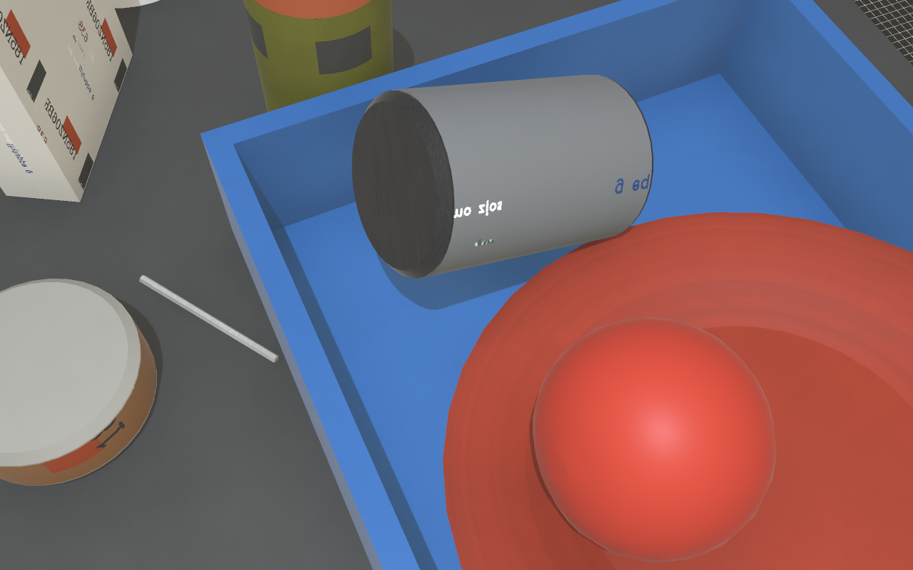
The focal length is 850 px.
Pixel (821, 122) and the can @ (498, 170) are eight inches apart.
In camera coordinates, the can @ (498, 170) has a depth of twelve inches.
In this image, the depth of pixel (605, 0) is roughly twenty-one inches.
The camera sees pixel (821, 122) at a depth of seventeen inches.
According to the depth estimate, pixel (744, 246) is fifteen inches from the camera.
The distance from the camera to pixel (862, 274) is fifteen inches.
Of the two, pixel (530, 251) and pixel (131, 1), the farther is pixel (131, 1).
